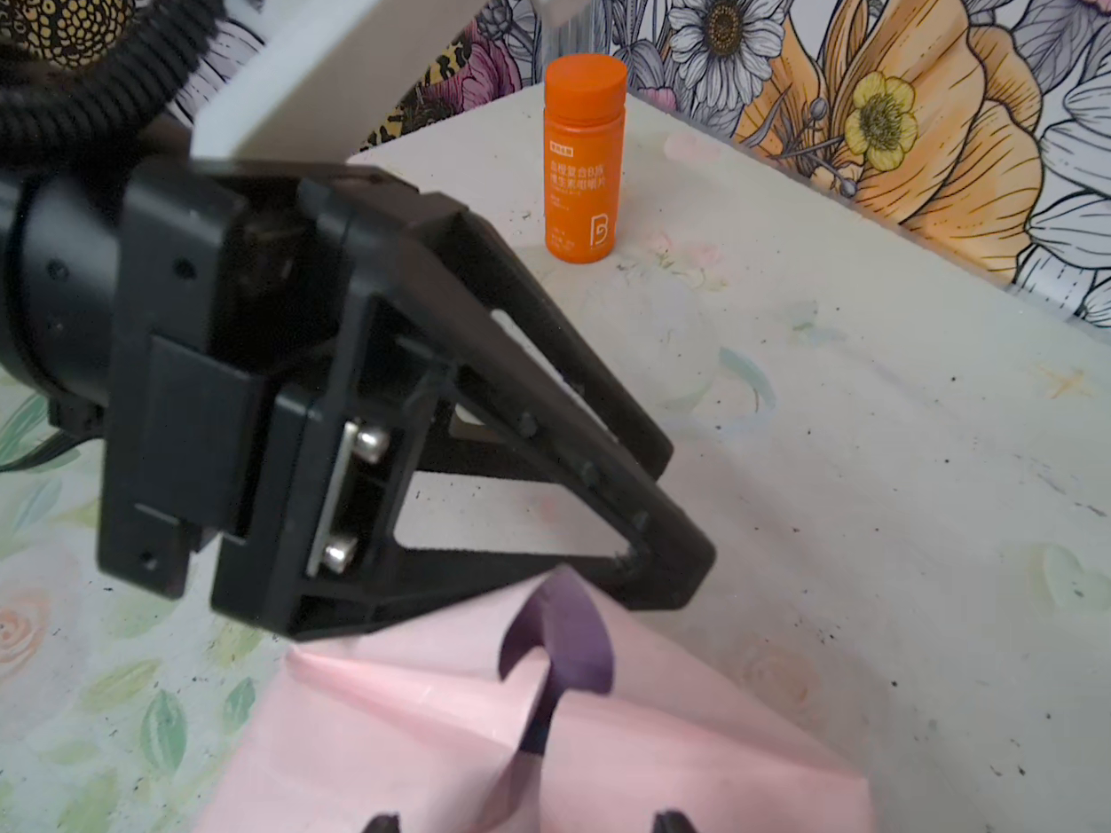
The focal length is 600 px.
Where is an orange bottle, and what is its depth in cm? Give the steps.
Position in the image: (585, 81)
Opposite edges: (544, 157), (621, 159)
Span in the image = sqrt((621 - 544)^2 + (159 - 157)^2) = 77 px
Physical span: about 5.0 cm
Depth = focal length * physical span / span in the image = 600 * 5.0 / 77 = 39.0 cm
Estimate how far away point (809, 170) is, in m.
0.520
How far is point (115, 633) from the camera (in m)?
0.290
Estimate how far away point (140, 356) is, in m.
0.082
